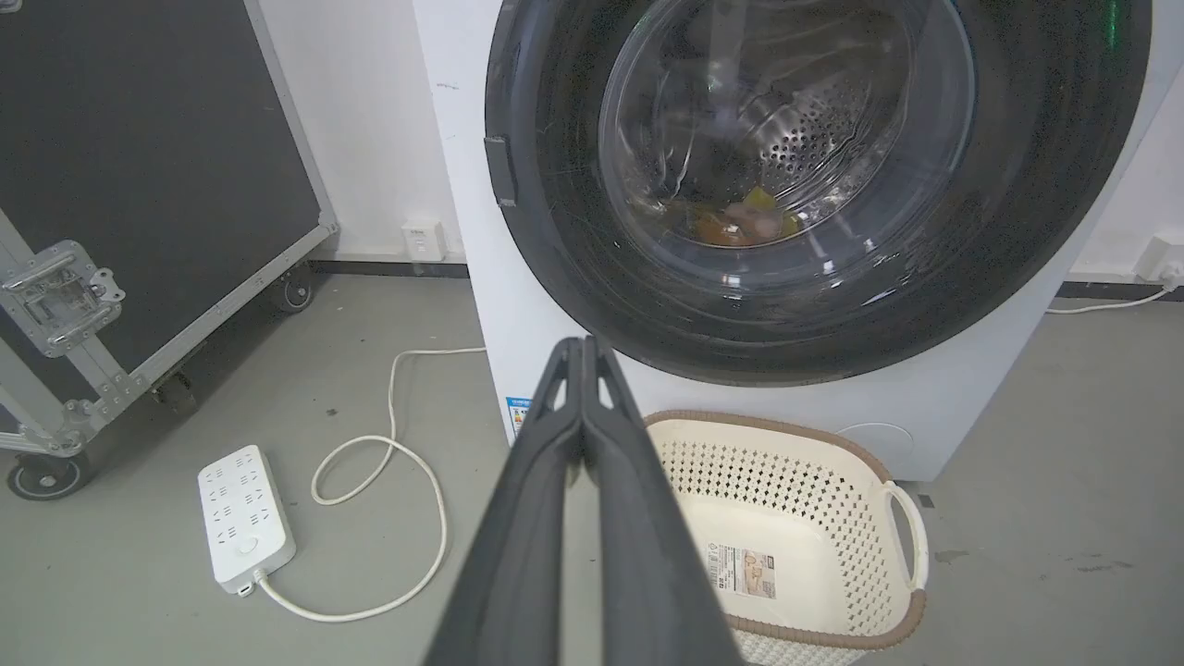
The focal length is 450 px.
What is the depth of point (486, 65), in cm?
38.8
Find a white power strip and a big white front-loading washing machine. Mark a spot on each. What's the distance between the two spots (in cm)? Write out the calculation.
White power strip: at (248, 535), depth: about 62.4 cm
Big white front-loading washing machine: at (783, 186), depth: about 44.9 cm
Offset in the image plane: about 80.8 cm
Depth offset = 62.4 - 44.9 = 17.5 cm
Straight-line distance = sqrt(offset in the image plane^2 + depth offset^2) = sqrt(80.8^2 + 17.5^2) = 82.7 cm
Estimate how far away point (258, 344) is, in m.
1.054
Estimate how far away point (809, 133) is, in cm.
41.6
